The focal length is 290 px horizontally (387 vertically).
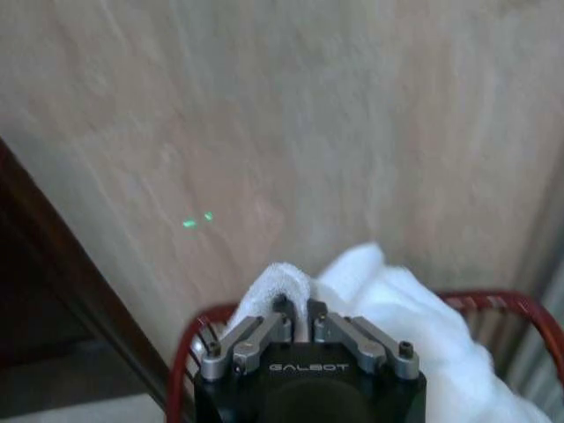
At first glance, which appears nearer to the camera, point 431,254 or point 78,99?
point 78,99

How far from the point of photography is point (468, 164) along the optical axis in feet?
0.924

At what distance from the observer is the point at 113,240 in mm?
354

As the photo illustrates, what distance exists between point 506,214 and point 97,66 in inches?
16.61

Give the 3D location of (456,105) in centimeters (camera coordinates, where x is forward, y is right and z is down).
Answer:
(25.2, 15.6, -7.6)

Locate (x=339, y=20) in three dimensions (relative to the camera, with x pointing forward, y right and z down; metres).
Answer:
(0.222, 0.045, -0.116)

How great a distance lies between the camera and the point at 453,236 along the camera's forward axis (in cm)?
32.8

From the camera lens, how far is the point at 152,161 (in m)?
0.290

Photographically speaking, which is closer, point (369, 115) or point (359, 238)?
point (369, 115)

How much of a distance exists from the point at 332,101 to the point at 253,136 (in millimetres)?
78

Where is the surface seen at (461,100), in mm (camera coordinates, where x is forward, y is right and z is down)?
(250, 159, -78)

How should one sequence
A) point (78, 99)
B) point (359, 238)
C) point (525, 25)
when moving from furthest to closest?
point (359, 238) → point (78, 99) → point (525, 25)

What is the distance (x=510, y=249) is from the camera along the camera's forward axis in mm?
327

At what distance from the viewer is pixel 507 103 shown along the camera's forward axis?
24.9cm

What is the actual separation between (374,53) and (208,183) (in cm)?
18.6

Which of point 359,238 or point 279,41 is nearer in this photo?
point 279,41

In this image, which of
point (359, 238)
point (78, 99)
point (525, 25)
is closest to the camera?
point (525, 25)

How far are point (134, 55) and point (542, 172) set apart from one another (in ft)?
1.287

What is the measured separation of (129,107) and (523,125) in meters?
0.365

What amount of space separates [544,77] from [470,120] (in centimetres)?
5.8

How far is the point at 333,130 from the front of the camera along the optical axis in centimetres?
26.8

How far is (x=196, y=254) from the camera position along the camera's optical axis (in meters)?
0.356

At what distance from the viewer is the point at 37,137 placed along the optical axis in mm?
279
